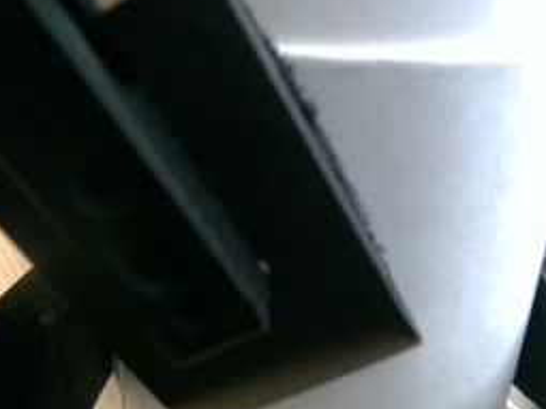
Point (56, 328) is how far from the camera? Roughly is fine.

Somewhere near 7 cm.

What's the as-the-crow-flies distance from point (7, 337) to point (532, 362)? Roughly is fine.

Looks like 8 cm.

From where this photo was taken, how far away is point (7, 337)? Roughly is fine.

About 6 cm from the camera.

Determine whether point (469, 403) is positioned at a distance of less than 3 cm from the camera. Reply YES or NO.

NO

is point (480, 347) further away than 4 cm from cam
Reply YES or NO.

YES

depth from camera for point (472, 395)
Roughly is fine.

About 6 cm.

